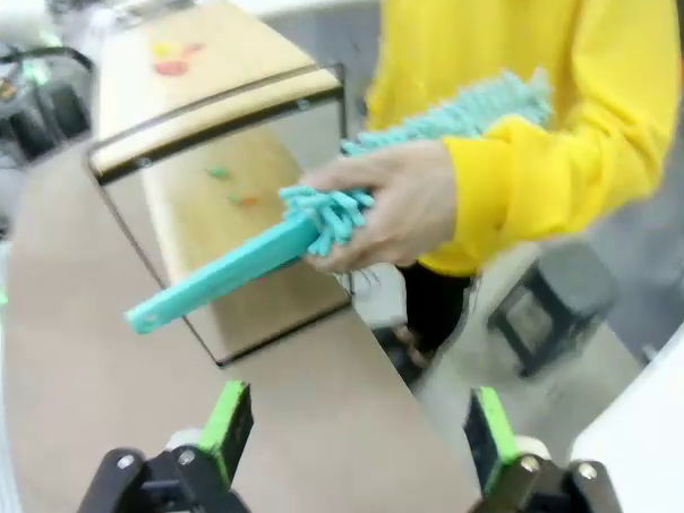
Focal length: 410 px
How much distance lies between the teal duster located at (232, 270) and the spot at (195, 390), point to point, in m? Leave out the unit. 0.319
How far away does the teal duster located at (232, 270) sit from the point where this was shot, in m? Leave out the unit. 0.264
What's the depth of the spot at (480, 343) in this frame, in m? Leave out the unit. 1.448
